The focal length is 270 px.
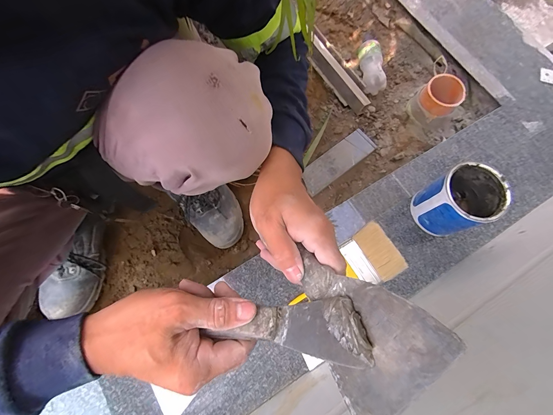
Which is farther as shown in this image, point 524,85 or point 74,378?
point 524,85

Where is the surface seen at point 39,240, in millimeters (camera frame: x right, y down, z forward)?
(-302, 42, 348)

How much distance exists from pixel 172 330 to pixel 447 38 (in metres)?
0.863

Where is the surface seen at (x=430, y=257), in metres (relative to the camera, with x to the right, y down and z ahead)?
(0.293, 0.094, 0.520)

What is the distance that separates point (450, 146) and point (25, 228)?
0.748m

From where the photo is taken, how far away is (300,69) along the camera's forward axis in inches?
13.40

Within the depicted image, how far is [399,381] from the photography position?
180 mm

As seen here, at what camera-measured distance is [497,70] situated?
0.656m

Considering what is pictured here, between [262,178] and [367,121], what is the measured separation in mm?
546

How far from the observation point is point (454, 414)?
204 mm

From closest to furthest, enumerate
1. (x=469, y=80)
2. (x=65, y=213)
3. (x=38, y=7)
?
(x=38, y=7), (x=65, y=213), (x=469, y=80)

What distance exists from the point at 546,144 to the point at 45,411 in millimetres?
1066

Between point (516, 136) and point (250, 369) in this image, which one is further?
point (516, 136)

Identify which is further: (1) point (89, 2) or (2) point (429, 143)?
(2) point (429, 143)

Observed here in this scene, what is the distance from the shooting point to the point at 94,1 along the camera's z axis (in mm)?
182

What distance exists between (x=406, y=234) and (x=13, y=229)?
23.88 inches

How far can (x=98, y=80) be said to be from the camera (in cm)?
21.2

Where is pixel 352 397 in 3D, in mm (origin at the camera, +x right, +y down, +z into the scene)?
(56, 140, 201)

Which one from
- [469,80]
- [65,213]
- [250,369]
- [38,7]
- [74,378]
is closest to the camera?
[38,7]

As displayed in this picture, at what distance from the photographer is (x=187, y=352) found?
7.73 inches

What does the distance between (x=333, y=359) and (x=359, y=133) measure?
599mm

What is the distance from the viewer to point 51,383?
182 mm

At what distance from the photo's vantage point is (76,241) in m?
0.528
